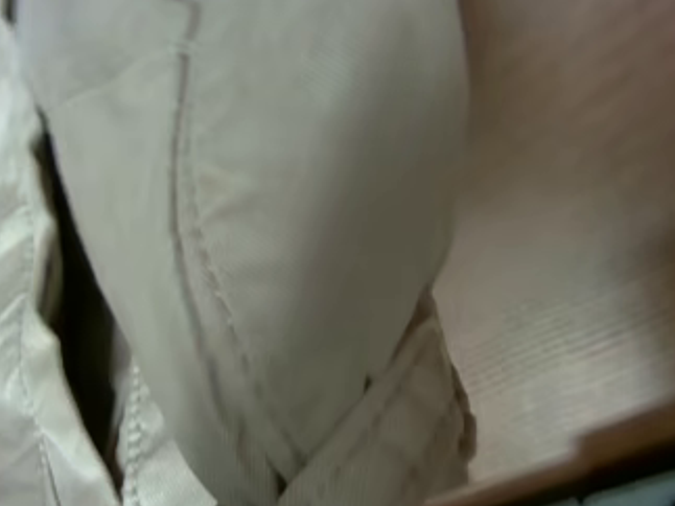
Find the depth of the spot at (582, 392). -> 0.324 m
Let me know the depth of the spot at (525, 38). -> 0.281 m
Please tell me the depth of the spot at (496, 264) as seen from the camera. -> 0.315 m
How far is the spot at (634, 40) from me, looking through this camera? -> 0.273 m
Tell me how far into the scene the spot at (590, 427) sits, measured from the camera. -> 0.314 m
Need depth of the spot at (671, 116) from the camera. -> 0.279 m
